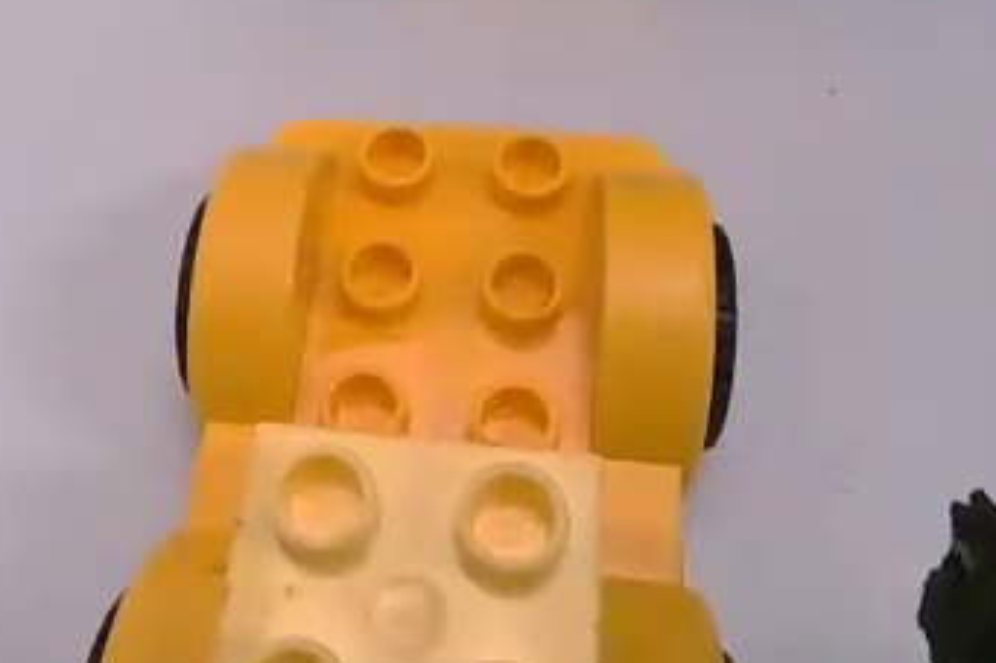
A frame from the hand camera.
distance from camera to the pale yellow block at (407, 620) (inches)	4
